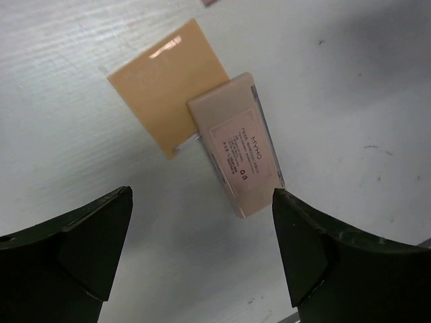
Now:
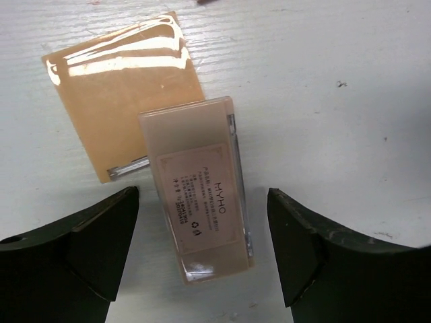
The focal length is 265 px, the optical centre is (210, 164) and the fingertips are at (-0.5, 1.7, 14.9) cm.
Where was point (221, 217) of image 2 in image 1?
[259, 161]
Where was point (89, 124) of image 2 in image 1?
[152, 118]
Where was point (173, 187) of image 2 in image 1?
[223, 148]
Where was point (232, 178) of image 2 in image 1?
[262, 131]
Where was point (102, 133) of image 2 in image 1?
[163, 122]
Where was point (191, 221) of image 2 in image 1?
[239, 169]
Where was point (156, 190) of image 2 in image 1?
[208, 155]
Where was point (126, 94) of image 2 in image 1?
[174, 89]
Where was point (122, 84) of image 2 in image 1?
[169, 82]
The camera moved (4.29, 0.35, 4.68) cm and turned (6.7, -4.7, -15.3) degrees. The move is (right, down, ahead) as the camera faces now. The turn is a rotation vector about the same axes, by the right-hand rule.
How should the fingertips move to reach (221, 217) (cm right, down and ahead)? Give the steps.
In image 1: (259, 161)
Lens distortion: small
Corrected for the turn = (259, 161) rotated by (-6.7, 4.7, 15.3) degrees = (277, 208)
Disparity in x = 277 − 221 = 56 px
Pixels from centre = 277 − 210 = 67 px
Depth = (focal length × move right − pixels from centre × move ahead) ÷ disparity = (265 × 4.29 − 67 × 4.68) ÷ 56 = (1136.85 − 313.56) ÷ 56 = 823.29 ÷ 56 = 14.7 cm
Right of the camera = (x − centre x) × depth ÷ focal length = (221 − 210) × 14.7 ÷ 265 = 0.6 cm
Down from the camera = (y − centre y) × depth ÷ focal length = (217 − 164) × 14.7 ÷ 265 = 2.9 cm
Offset = (right, down, depth) − fingertips = (0.6, 2.9, 14.7) − (-0.5, 1.7, 14.9) = (1.1, 1.2, -0.2) cm
Would closing now pinch that exact spot? yes
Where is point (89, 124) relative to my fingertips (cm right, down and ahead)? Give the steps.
In image 1: (152, 118)
Lens distortion: small
Corrected for the turn = (152, 118) rotated by (-6.7, 4.7, 15.3) degrees = (185, 139)
Disparity in x = 185 − 89 = 96 px
Pixels from centre = 185 − 210 = -25 px
Depth = (focal length × move right − pixels from centre × move ahead) ÷ disparity = (265 × 4.29 − (-25) × 4.68) ÷ 96 = (1136.85 − (-117)) ÷ 96 = 1253.85 ÷ 96 = 13.1 cm
Right of the camera = (x − centre x) × depth ÷ focal length = (89 − 210) × 13.1 ÷ 265 = -6.0 cm
Down from the camera = (y − centre y) × depth ÷ focal length = (124 − 164) × 13.1 ÷ 265 = -2.0 cm
Offset = (right, down, depth) − fingertips = (-6.0, -2.0, 13.1) − (-0.5, 1.7, 14.9) = (-5.5, -3.7, -1.8) cm
Would closing now pinch that exact spot? no
